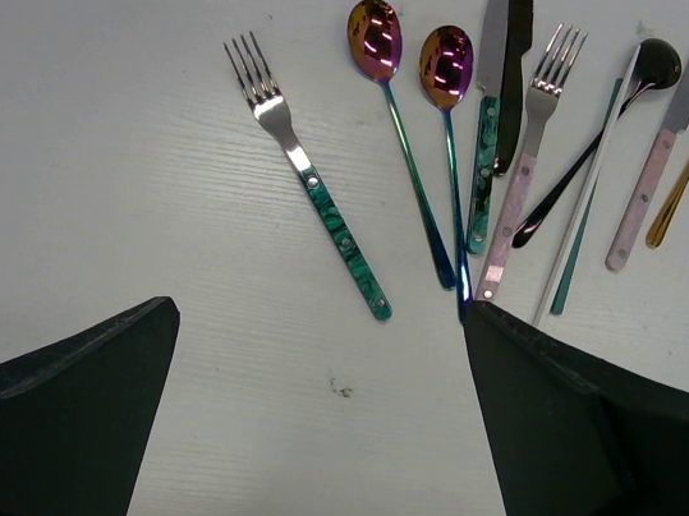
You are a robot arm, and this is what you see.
viewer distance to the spot at (481, 446)	33.2 centimetres
the spot at (284, 162) observed depth	34.0 centimetres
the spot at (237, 336) depth from viewpoint	32.3 centimetres
the spot at (193, 51) z-depth	34.2 centimetres
